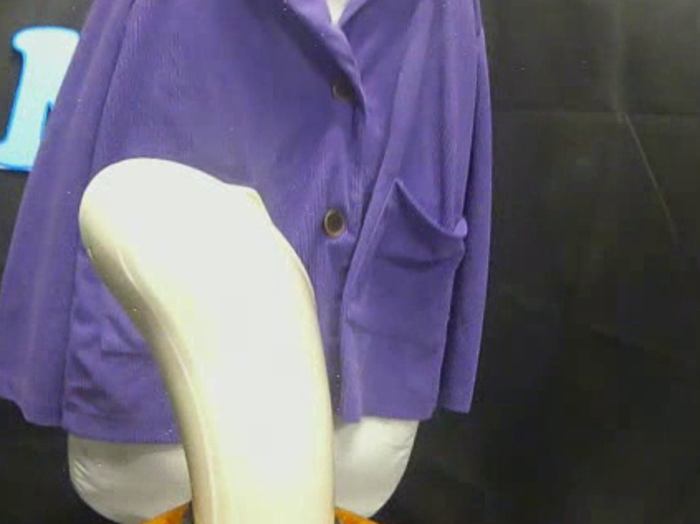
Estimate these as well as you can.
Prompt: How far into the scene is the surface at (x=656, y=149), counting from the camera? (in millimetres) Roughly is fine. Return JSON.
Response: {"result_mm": 696}

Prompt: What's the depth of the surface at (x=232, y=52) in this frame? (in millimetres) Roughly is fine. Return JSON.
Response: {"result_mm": 384}

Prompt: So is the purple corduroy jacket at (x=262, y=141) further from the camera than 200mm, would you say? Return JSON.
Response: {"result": true}

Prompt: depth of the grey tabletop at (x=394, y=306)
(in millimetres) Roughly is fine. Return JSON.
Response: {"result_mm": null}

